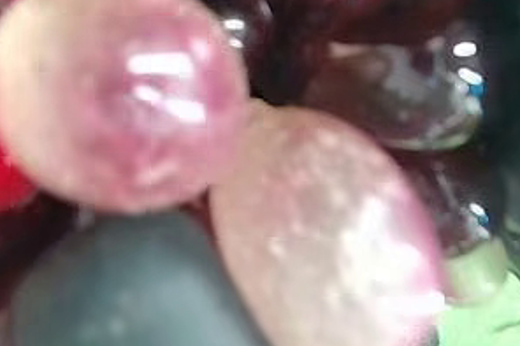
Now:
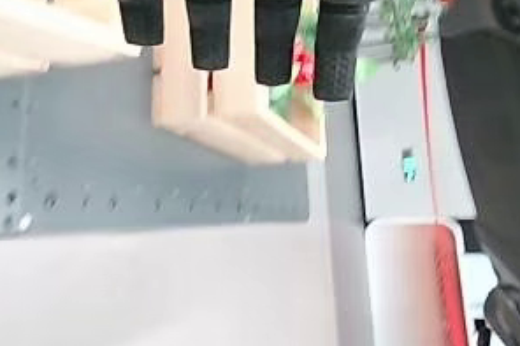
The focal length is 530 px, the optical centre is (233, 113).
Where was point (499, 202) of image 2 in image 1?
on the gripper
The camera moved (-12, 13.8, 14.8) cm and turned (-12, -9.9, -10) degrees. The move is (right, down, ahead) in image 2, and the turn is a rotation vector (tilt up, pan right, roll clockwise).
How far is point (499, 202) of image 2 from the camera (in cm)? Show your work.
Same point in image 1: it moves with the camera, so can't triangulate
Depth: about 8.9 cm
